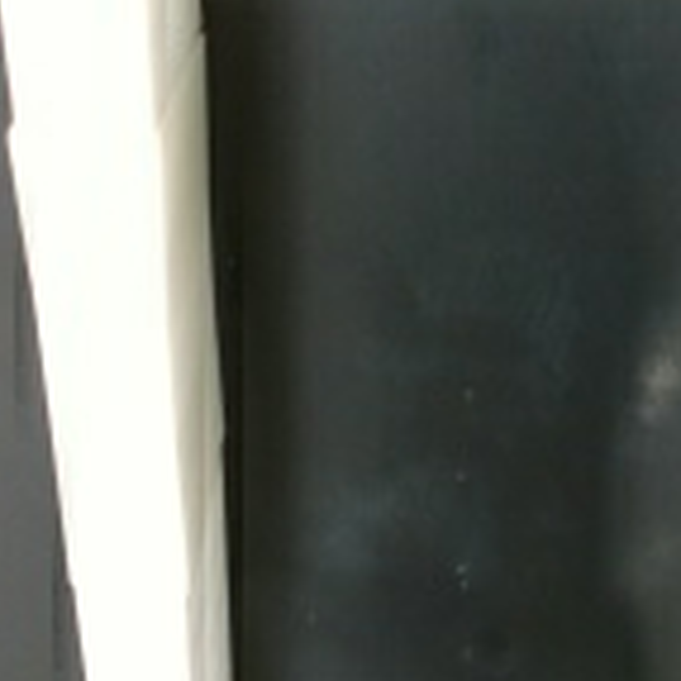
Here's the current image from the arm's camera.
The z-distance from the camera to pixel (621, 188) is 14.1 cm.
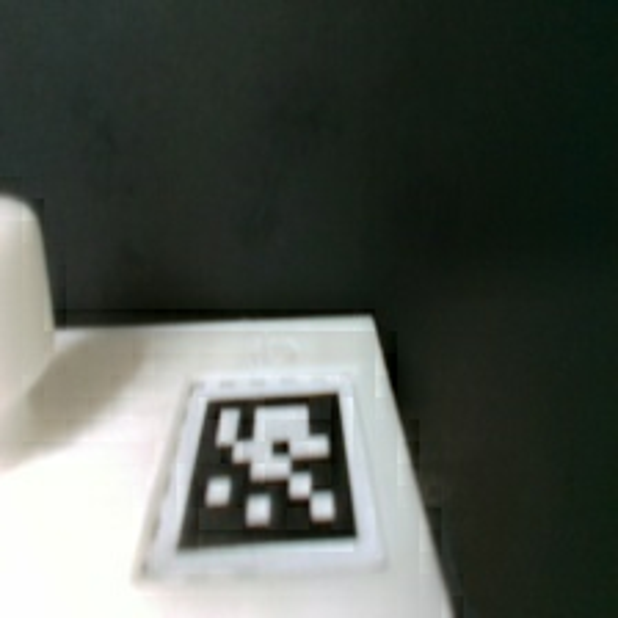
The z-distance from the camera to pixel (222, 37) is 8.5 cm.
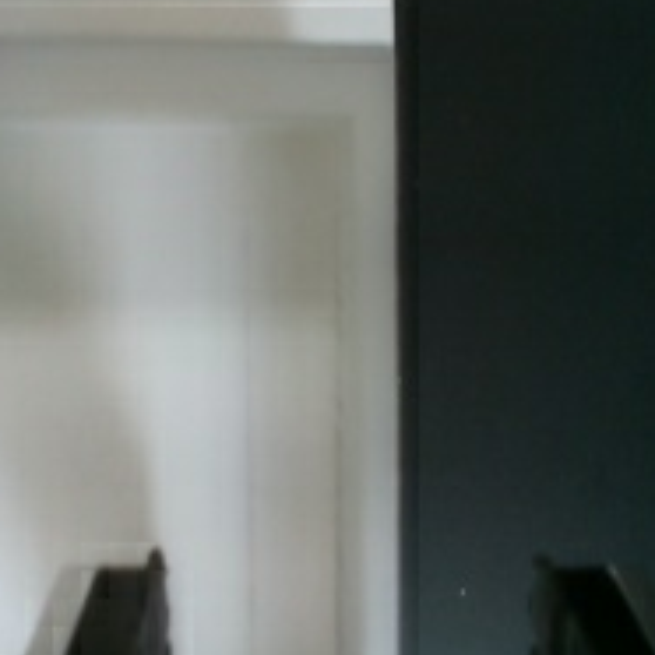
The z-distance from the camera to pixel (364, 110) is 16.3 cm.
